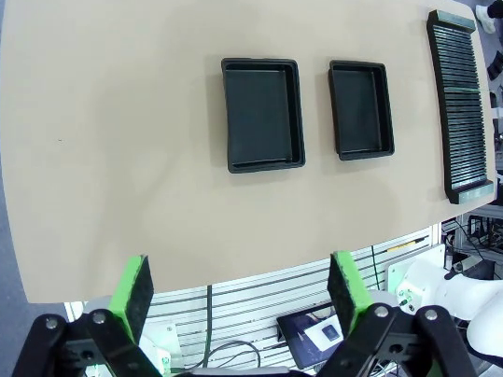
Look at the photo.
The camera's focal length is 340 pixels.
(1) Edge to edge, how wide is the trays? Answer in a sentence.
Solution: In reality, the trays are 130 millimeters wide.
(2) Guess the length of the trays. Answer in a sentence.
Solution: The physical length of the trays comes to roughly 190 millimeters.
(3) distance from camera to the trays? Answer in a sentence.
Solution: The camera's distance to the trays comes out to 589 millimeters.
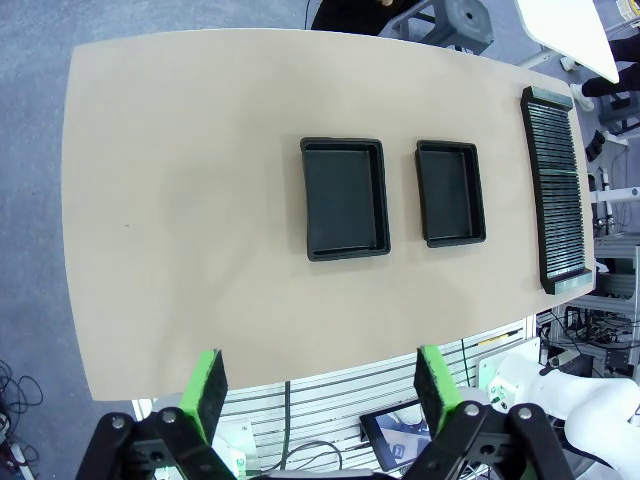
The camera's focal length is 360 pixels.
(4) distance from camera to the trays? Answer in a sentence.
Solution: The camera's distance to the trays comes out to 588 millimeters.
